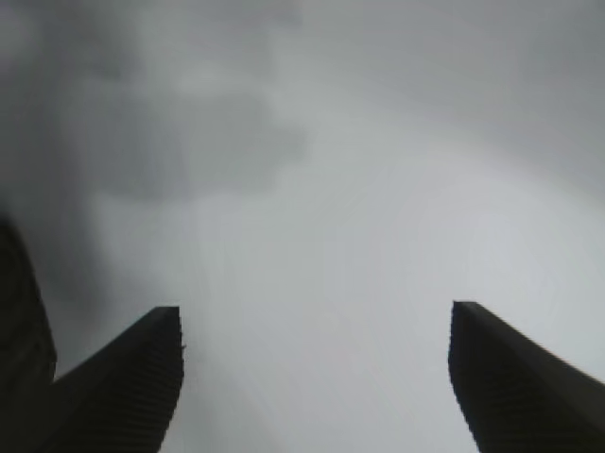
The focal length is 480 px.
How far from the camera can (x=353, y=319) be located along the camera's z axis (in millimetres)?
328

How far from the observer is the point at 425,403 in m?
0.337

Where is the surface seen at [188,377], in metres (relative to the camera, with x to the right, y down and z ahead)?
(-0.080, 0.111, 0.334)

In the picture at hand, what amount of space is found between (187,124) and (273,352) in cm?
16.2

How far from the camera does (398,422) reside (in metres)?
0.339

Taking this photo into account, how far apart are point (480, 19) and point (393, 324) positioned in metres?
0.200

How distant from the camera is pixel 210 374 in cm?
33.4

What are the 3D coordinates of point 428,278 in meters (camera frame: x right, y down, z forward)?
(0.082, 0.042, 0.325)

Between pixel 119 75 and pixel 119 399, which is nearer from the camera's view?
pixel 119 399

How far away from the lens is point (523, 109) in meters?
0.302

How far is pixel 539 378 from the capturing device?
0.083 meters

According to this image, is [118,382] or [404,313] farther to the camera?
[404,313]

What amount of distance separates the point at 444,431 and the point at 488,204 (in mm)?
161

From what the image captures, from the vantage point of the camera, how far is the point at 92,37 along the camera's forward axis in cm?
29.8

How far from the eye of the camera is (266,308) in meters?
0.324

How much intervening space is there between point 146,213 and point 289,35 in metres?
0.144

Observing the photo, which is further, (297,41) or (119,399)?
(297,41)

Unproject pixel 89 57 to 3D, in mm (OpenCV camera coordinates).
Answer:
(-133, -98, 300)

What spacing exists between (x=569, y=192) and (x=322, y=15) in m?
0.191

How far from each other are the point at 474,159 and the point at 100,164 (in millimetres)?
237

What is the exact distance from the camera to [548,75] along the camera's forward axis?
0.298 m
